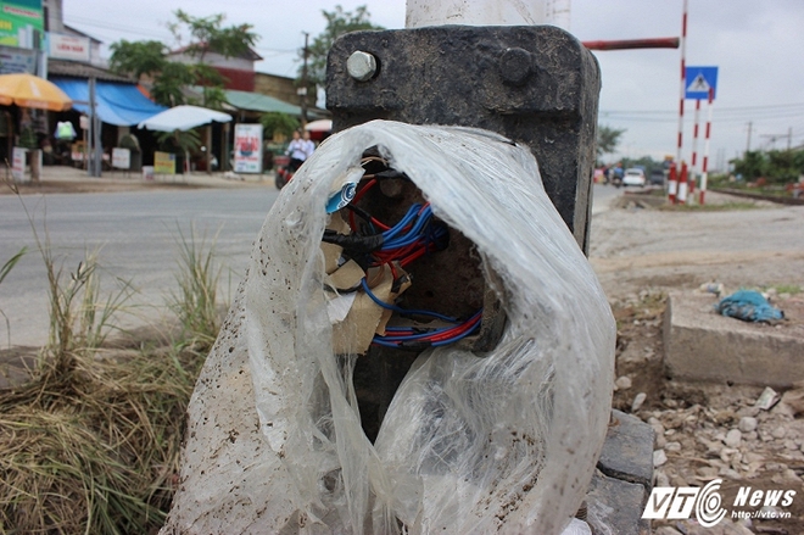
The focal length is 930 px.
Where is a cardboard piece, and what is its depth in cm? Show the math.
Location: (366, 316)
Edges: (338, 354), (400, 268)
Size in the image = √((400 - 338)² + (354 - 268)²) = 106 px
Actual size ≈ 11.5 cm
Distance = focal length · actual size / size in the image = 930 · 11.5 / 106 = 100.9 cm
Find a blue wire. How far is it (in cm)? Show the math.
Location: (403, 310)
Edges: (363, 289), (459, 322)
Size in the image = √((459 - 363)² + (322 - 289)²) = 102 px
Actual size ≈ 12.0 cm
Distance = focal length · actual size / size in the image = 930 · 12.0 / 102 = 109.4 cm
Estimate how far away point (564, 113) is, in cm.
109.1
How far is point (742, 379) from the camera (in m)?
1.595
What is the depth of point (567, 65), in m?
1.074
